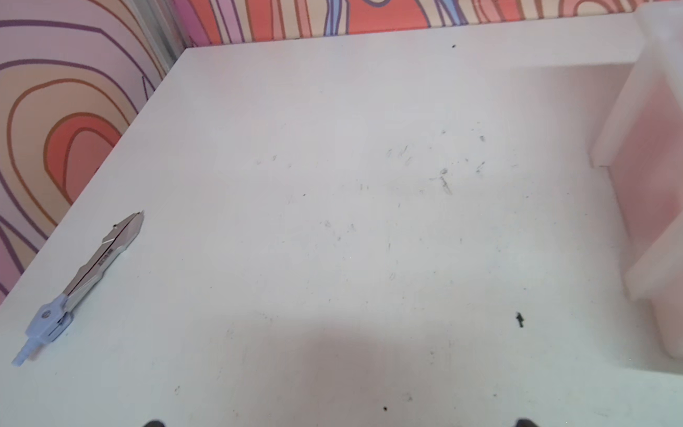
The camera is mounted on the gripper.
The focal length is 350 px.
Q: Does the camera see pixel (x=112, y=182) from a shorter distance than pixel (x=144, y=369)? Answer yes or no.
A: No.
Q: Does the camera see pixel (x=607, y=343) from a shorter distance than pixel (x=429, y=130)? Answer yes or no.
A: Yes.
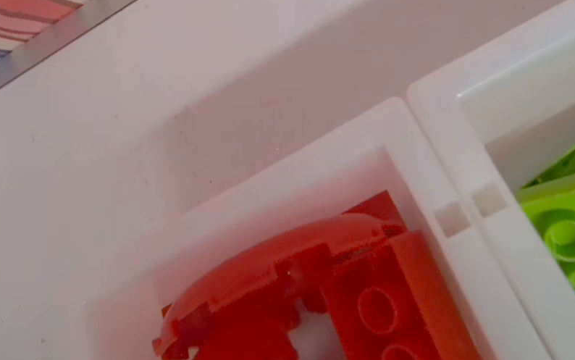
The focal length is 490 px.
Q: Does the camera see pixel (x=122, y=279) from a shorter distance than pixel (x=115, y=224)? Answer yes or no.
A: Yes.
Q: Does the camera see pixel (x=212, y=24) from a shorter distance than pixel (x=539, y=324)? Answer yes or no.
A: No.
